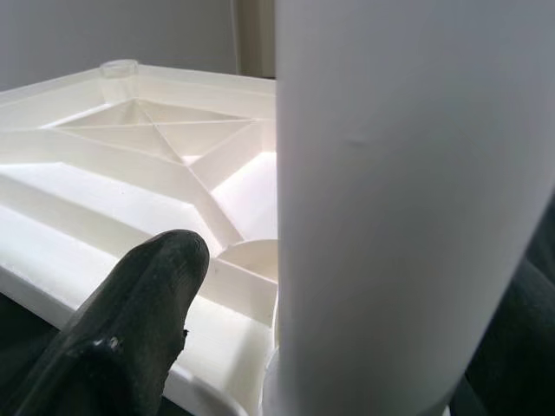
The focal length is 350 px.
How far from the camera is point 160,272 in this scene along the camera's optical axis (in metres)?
0.072

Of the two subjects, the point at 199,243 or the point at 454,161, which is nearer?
the point at 454,161

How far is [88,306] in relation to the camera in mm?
62

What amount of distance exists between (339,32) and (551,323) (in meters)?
0.058

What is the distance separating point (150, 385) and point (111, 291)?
0.061ft

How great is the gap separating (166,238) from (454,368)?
0.068m

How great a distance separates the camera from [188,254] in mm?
86

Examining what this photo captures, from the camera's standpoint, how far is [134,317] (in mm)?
61

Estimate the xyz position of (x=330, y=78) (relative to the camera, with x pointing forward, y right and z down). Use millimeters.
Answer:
(52, 8, -19)

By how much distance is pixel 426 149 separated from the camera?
5.0 cm

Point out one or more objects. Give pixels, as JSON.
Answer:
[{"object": "leg", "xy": [408, 199]}]

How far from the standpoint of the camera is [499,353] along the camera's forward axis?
0.208 ft

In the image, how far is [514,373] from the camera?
6.1 centimetres

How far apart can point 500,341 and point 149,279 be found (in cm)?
6.7

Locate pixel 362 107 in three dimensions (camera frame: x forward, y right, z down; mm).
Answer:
(52, 12, -14)

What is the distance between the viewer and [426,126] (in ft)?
0.161

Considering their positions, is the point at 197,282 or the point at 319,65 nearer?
the point at 319,65

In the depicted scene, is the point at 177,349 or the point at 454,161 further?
the point at 177,349
